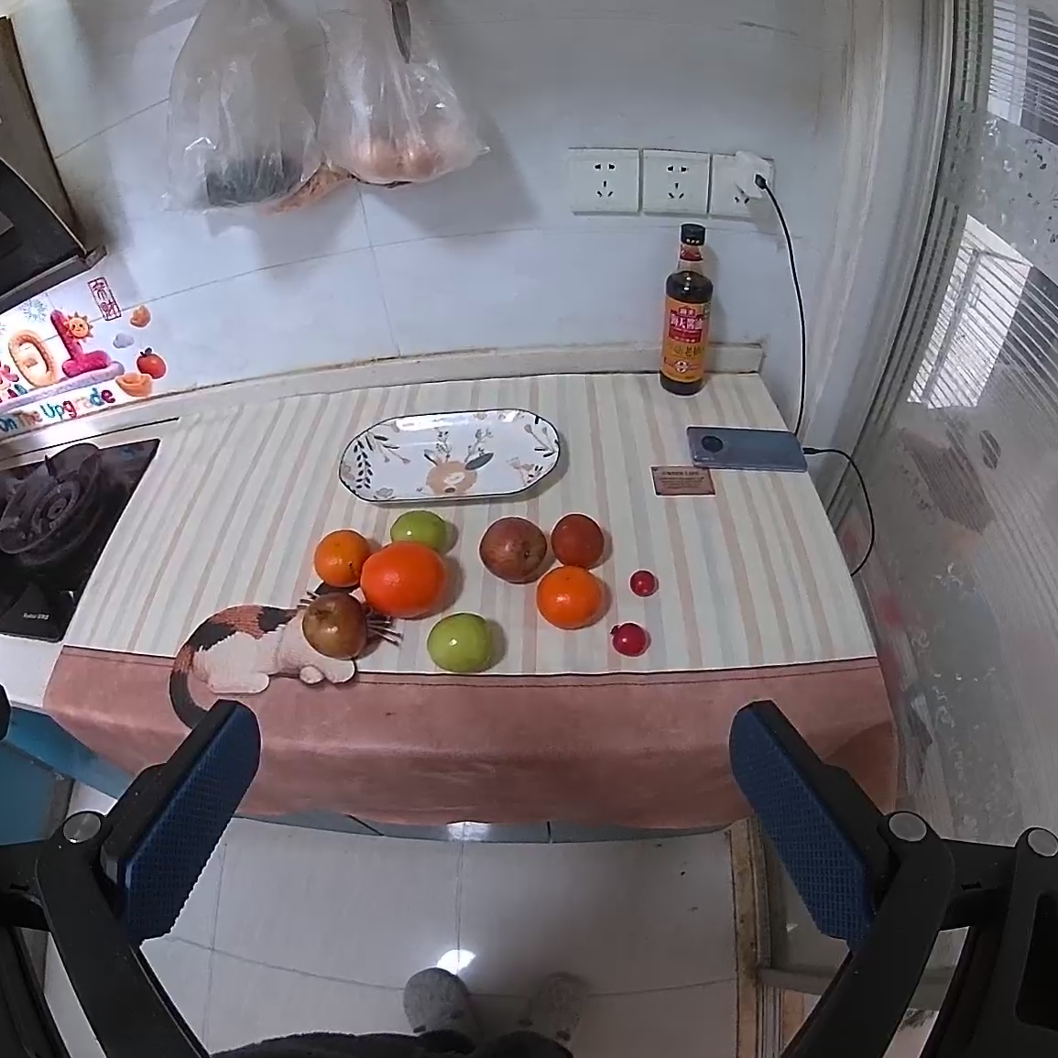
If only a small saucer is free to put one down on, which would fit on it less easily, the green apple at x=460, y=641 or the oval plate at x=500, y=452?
The oval plate

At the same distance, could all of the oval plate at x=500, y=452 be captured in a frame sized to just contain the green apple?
No

